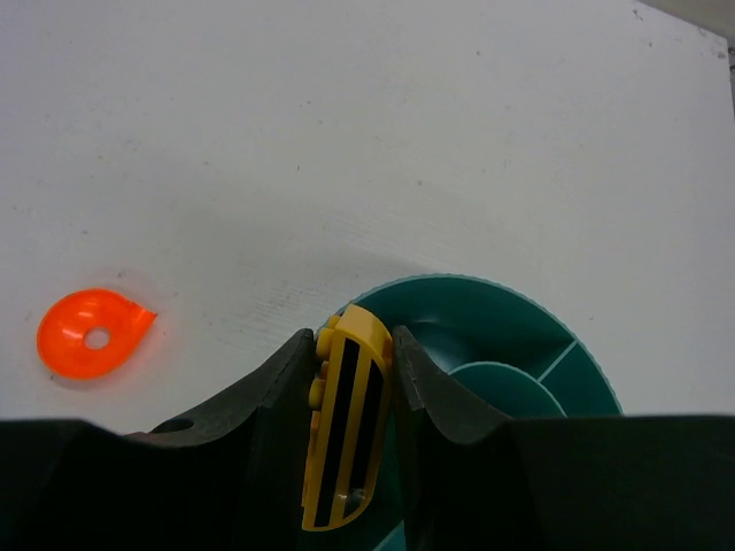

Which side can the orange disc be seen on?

Left

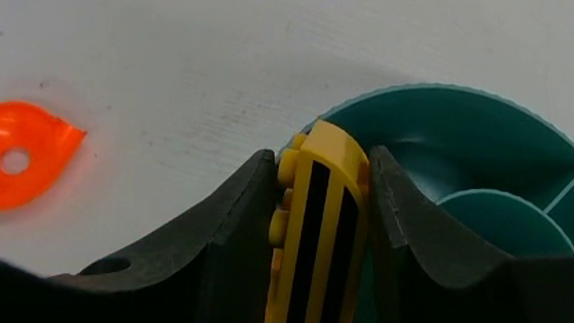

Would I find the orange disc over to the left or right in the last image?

Left

